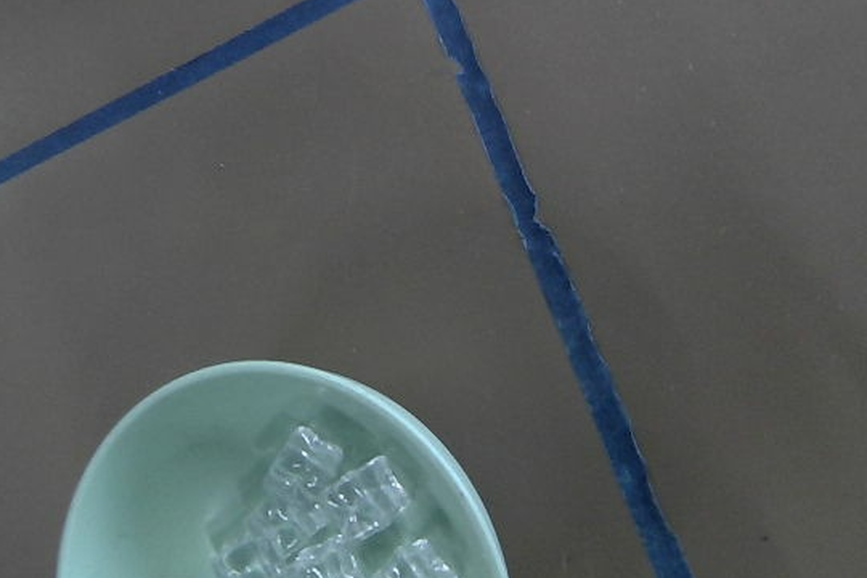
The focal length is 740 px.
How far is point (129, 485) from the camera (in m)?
0.227
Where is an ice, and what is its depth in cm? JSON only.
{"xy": [370, 496], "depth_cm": 23.5}
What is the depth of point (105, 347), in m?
0.283
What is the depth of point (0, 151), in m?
0.309
